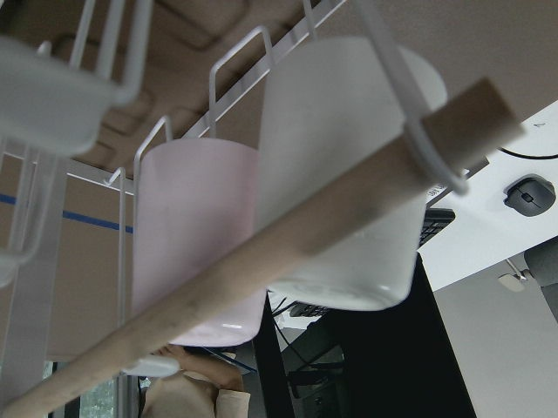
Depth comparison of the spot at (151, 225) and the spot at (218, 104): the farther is the spot at (218, 104).
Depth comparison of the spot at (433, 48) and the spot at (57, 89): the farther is the spot at (433, 48).
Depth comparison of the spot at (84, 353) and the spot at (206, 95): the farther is the spot at (206, 95).
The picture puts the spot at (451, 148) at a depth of 7.5 centimeters.
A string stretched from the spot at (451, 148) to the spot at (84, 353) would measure 14.3 centimeters.
